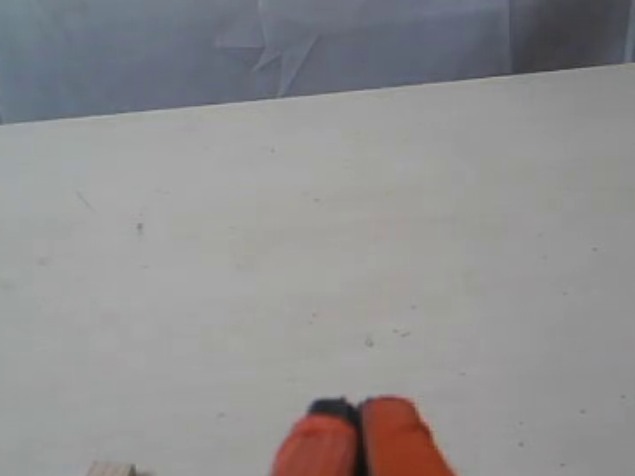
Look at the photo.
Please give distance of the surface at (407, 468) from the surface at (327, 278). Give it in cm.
About 36.7 cm.
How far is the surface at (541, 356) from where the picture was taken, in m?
0.393 m from the camera.
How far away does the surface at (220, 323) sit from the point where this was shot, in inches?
Depth: 17.2 in.
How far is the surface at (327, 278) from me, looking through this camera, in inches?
18.1 in.
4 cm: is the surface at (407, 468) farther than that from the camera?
Yes.
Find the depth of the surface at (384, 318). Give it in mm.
The depth is 428 mm.
